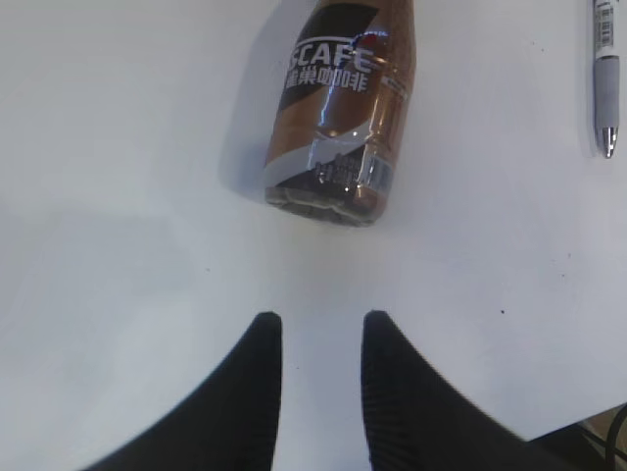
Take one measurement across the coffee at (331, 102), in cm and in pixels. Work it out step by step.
Physical size ~ 5.5 cm
Endpoints: (282, 92), (405, 118)
Apparent size = sqrt((405 - 282)**2 + (118 - 92)**2) = 126 px
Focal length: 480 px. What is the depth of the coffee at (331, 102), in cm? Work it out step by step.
Depth = focal length * physical size / apparent size = 480 * 5.5 / 126 = 21.0 cm
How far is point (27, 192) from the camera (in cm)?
23.3
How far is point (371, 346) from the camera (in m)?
0.102
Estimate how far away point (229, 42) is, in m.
0.249
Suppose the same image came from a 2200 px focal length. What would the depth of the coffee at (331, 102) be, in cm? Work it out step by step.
Depth = focal length * physical size / apparent size = 2200 * 5.5 / 126 = 96.0 cm
